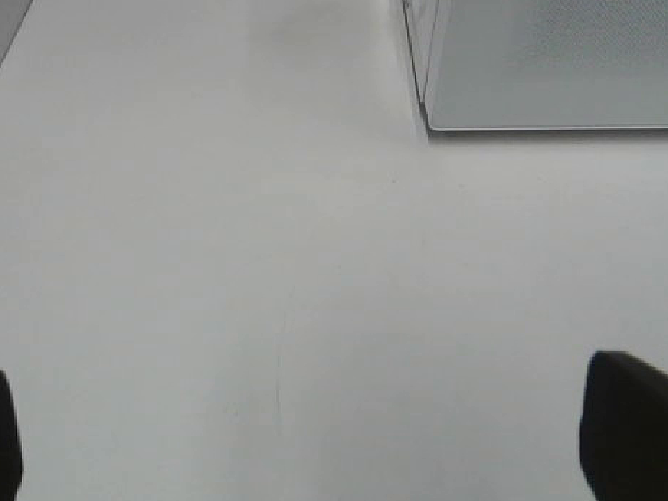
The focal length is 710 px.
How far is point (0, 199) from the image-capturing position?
496 millimetres

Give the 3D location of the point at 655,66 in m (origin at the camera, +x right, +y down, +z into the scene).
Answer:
(0.214, -0.123, 0.488)

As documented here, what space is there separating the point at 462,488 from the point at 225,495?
0.12 meters

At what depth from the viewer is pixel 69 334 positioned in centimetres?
42.2

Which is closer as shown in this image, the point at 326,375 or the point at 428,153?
the point at 326,375

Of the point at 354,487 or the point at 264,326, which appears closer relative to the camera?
the point at 354,487

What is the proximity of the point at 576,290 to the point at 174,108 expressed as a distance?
1.089 ft

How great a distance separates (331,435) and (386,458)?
3.1cm

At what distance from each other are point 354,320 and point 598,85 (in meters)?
0.24

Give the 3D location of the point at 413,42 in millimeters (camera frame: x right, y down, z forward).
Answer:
(67, -175, 596)

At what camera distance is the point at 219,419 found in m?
0.39

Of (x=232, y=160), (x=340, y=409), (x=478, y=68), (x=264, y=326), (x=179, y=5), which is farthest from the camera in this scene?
(x=179, y=5)

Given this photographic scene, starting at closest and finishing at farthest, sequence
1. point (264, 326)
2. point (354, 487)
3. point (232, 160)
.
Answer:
point (354, 487) < point (264, 326) < point (232, 160)

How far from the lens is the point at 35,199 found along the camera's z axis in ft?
1.63

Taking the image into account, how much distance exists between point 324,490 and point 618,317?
0.674ft

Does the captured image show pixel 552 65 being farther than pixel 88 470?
Yes

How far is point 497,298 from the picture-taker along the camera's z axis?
0.45 metres

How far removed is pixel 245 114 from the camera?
56.2 centimetres

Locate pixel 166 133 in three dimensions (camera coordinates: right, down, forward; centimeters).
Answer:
(-13.1, -9.2, 54.7)

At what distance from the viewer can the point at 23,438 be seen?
0.38 m

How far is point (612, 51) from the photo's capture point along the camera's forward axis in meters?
0.48

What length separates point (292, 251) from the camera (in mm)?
469

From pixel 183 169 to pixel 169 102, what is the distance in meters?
0.08
